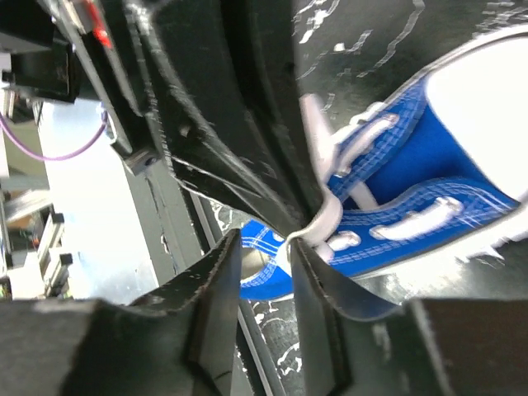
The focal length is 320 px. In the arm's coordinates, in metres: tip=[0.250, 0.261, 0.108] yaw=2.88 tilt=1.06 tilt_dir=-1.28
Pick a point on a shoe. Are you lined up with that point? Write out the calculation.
Shoe: at (422, 171)
Spot straight below the gripper: (364, 225)
Offset right in the image: about 0.052 m
Offset up in the image: about 0.033 m
Image right, in the arm's axes = (cos(yaw), sin(yaw)) = (cos(2.88), sin(2.88)) = (-0.966, 0.259)
Image up, in the arm's axes = (-sin(yaw), cos(yaw)) = (-0.259, -0.966)
Move = offset right * image right + offset up * image up = 0.052 * (-0.966, 0.259) + 0.033 * (-0.259, -0.966) = (-0.059, -0.018) m
Goal = tip + move = (0.250, 0.261) + (-0.059, -0.018) = (0.191, 0.243) m
Distance to move = sqrt((-0.059)^2 + (-0.018)^2) = 0.062 m
Lined up (within 0.02 m)? 0.062 >= 0.02, so no
